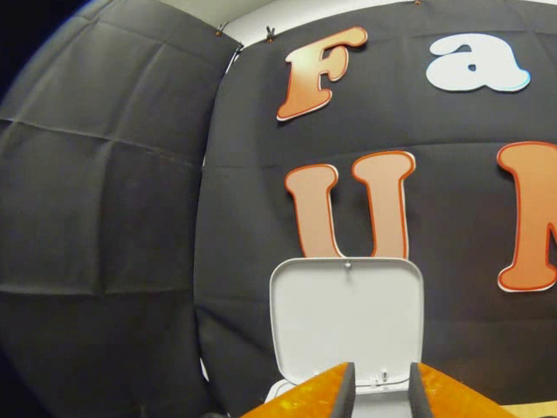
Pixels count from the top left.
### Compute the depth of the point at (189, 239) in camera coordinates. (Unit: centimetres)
83.2

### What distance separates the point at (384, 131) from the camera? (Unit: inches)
23.4

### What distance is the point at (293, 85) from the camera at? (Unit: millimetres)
817

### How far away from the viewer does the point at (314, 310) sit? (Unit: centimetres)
33.9

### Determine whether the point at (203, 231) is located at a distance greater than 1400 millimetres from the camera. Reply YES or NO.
NO

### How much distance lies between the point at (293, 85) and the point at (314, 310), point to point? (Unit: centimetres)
76.9

